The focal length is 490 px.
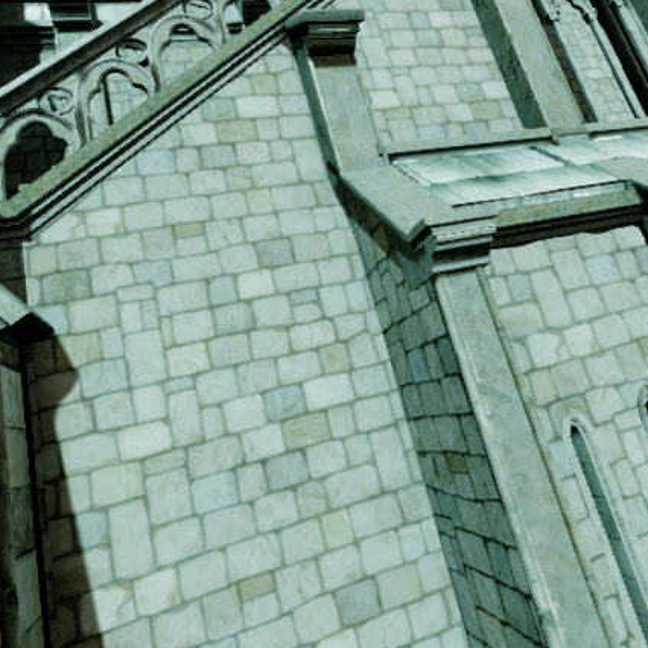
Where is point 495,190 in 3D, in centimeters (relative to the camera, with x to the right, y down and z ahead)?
(184, -145, 510)

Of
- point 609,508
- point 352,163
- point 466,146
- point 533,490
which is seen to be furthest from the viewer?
point 466,146

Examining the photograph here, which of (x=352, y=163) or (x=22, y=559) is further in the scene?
(x=352, y=163)

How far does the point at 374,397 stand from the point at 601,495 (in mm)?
2328

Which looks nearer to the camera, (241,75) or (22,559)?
(22,559)

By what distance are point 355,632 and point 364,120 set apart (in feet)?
17.9

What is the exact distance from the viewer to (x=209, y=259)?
5.39 meters

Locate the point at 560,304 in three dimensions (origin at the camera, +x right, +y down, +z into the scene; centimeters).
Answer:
(247, -22, 507)

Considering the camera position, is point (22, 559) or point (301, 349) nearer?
point (22, 559)

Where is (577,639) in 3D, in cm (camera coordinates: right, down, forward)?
(184, 227, 377)

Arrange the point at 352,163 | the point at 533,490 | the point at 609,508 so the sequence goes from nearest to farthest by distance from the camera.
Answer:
the point at 533,490
the point at 609,508
the point at 352,163

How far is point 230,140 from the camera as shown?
19.0 ft

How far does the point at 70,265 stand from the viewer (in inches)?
200

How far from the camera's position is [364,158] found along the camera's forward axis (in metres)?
5.64

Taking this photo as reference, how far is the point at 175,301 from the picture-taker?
5217 millimetres

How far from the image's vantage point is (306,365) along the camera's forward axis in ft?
17.6

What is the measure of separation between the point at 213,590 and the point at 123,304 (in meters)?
2.86

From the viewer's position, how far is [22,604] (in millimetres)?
3991

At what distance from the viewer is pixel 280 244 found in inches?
221

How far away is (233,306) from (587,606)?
159 inches

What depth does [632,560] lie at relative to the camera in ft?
15.2

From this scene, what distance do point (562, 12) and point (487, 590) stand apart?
515 inches

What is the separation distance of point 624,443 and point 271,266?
4.03m
